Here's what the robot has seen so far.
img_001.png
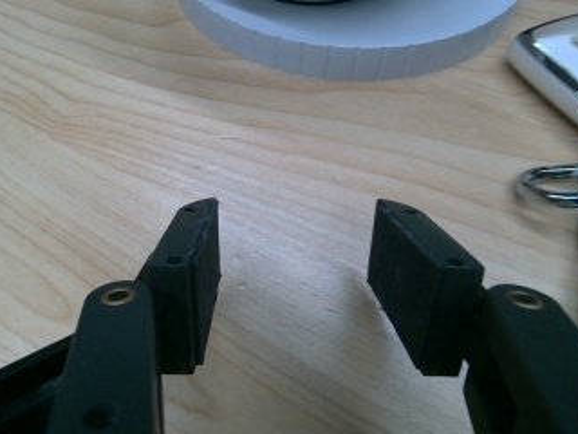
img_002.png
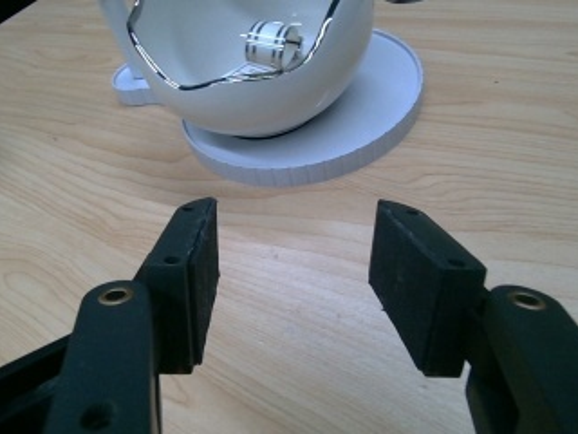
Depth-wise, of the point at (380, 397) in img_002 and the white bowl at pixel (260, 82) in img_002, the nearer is the point at (380, 397) in img_002.
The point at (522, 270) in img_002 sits 0.18 m from the camera.
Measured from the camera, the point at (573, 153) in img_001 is 0.14 m away.
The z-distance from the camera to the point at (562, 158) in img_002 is 0.21 m.
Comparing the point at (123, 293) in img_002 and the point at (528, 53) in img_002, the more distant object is the point at (528, 53) in img_002.
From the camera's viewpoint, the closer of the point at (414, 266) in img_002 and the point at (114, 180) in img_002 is the point at (414, 266) in img_002.
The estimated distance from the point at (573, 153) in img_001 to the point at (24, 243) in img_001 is 0.19 m.
